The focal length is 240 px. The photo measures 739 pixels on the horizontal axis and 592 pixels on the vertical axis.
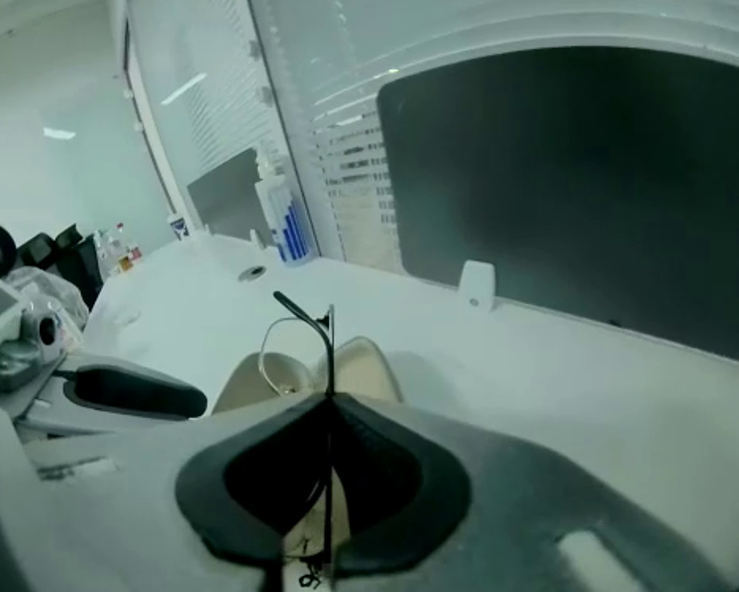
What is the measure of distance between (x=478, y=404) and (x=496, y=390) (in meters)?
0.021

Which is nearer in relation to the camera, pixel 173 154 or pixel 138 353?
pixel 138 353

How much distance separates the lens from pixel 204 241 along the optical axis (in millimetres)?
829

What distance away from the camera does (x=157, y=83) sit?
55.4 cm

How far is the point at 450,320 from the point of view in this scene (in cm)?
28.4

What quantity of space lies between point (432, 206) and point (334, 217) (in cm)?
21.8

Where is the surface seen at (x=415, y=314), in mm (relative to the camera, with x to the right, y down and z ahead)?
(58, 23, 306)

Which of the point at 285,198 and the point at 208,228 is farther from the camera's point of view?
the point at 208,228

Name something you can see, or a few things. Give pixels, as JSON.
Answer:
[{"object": "clear-lensed glasses", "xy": [301, 320]}]

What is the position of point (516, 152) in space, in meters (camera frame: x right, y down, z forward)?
(0.129, -0.116, 0.170)

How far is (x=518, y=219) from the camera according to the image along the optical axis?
0.666 ft

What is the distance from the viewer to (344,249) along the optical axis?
0.446 m

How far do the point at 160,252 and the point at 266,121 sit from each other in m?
1.023

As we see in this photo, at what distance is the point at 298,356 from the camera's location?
0.280 m

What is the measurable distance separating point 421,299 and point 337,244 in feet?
0.684

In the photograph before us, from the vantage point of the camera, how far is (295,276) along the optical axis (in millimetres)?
446

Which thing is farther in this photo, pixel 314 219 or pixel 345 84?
pixel 314 219

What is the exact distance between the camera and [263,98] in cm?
31.0
